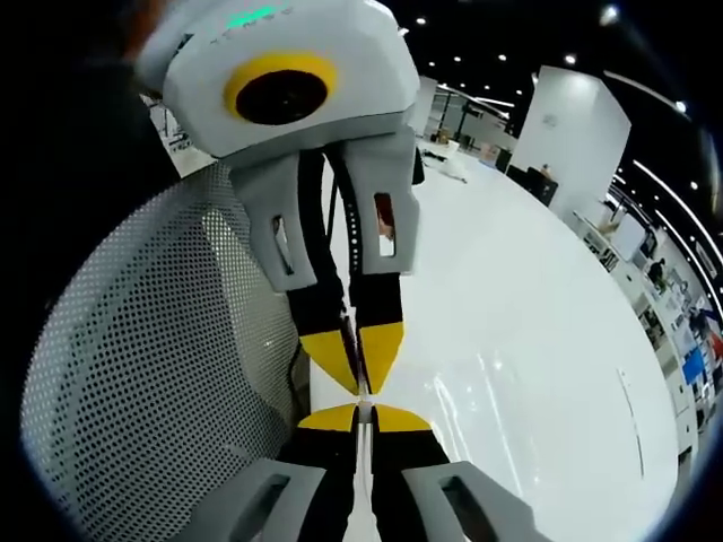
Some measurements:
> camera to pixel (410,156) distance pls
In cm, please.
about 8.6 cm
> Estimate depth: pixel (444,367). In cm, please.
about 22.4 cm
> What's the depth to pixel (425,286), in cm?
about 30.4 cm
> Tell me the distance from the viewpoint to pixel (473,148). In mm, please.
about 4556 mm
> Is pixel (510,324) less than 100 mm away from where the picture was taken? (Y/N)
N
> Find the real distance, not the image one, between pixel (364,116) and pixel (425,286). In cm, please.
about 26.0 cm
